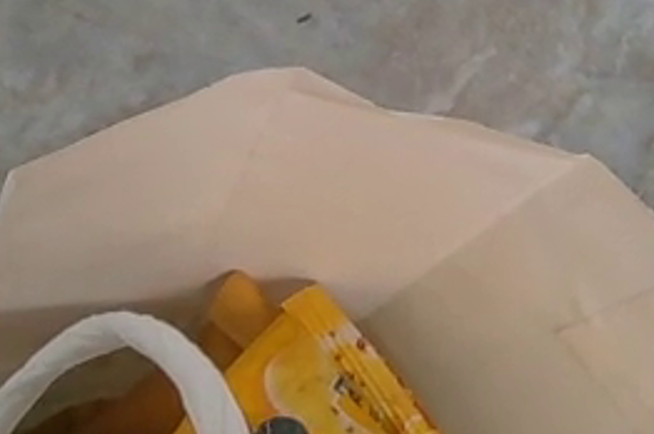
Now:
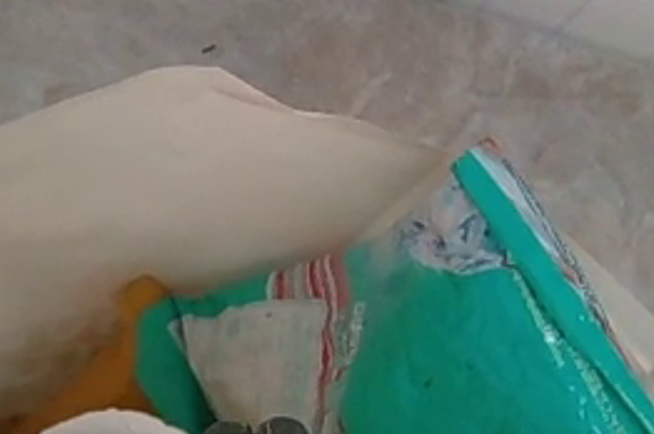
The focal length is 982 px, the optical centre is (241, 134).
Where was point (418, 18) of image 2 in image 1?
out of view
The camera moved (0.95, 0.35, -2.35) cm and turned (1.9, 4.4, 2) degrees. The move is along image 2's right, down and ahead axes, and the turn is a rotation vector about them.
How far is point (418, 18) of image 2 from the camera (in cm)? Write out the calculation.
Same point in image 1: out of view, so can't triangulate
Estimated depth: about 62.3 cm
